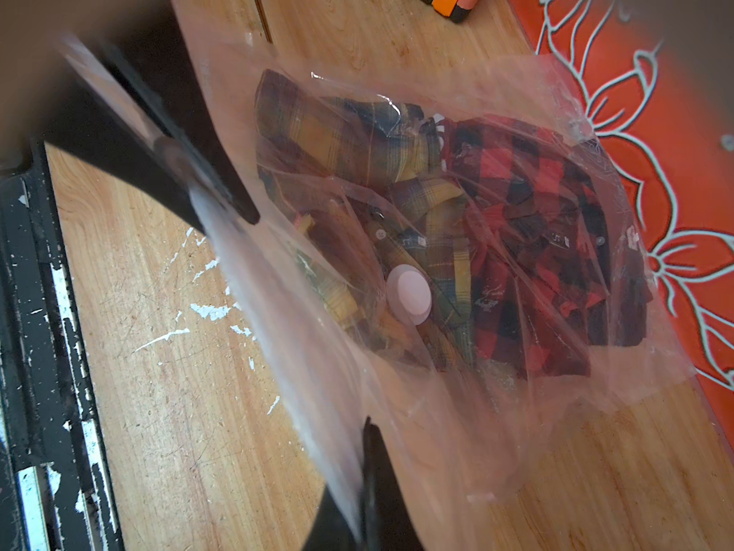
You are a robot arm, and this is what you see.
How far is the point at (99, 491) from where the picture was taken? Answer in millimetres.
273 millimetres
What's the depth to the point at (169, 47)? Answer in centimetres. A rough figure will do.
8 centimetres
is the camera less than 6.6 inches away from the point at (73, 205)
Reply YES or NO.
NO
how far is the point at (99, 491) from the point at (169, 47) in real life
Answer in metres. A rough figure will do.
0.36 metres
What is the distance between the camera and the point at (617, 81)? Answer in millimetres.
468 millimetres
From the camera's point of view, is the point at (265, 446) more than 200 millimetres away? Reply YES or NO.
YES
